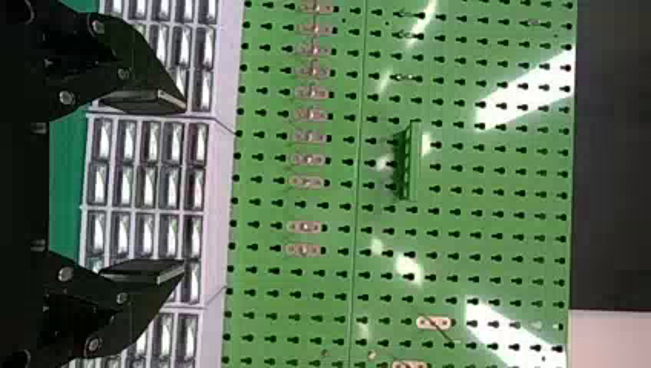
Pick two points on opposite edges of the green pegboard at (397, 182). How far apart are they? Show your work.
True span ≈ 76.9 cm
Opposite edges: (235, 180), (570, 186)
Apparent span = √((570 - 235)² + (186 - 180)²) = 335 px
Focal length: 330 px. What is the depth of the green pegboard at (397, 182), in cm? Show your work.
Distance = focal length × true span / apparent span = 330 × 76.9 / 335 = 75.8 cm
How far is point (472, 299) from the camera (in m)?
0.756
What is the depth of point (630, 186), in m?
0.846
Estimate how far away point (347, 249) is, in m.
0.743
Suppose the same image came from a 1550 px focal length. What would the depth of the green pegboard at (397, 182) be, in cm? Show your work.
Distance = focal length × true span / apparent span = 1550 × 76.9 / 335 = 355.8 cm
